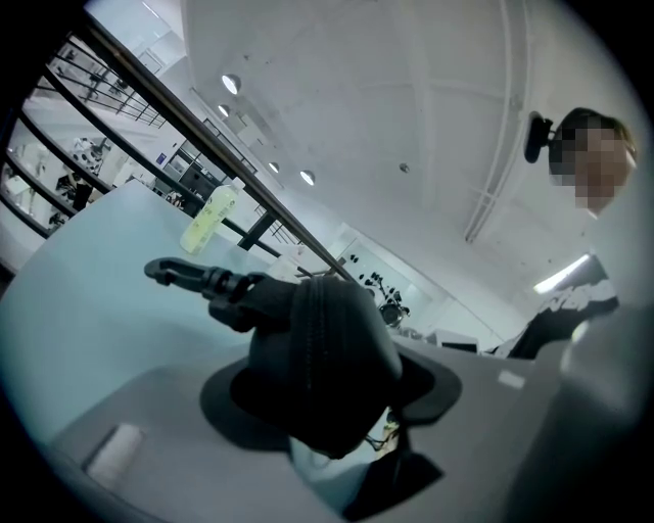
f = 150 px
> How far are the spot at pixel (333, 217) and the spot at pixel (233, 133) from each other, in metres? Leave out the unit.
4.92
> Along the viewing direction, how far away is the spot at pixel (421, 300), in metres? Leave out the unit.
4.45
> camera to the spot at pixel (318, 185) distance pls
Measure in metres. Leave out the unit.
5.49
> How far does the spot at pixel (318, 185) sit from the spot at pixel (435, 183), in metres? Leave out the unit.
4.13
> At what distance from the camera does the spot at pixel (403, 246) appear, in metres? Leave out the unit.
3.72
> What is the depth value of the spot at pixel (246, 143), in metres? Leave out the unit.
4.43
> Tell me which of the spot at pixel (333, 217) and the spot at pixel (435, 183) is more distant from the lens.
spot at pixel (333, 217)
